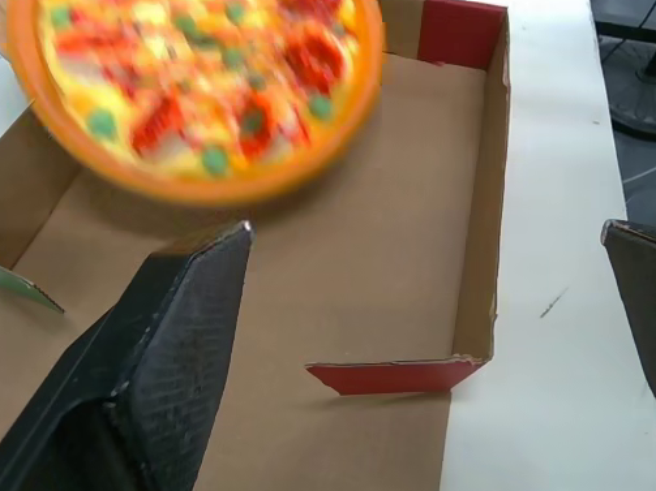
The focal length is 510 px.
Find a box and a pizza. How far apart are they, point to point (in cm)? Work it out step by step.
Box: at (374, 263), depth ~ 24.2 cm
Pizza: at (201, 48), depth ~ 23.9 cm
Offset across the image ~ 13.0 cm
Depth offset = 24.2 - 23.9 = 0.3 cm
Distance = sqrt(offset across the image**2 + depth offset**2) = sqrt(13.0**2 + 0.3**2) = 13.0 cm
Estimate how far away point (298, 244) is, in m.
0.247
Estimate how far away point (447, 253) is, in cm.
24.7
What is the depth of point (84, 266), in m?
0.236
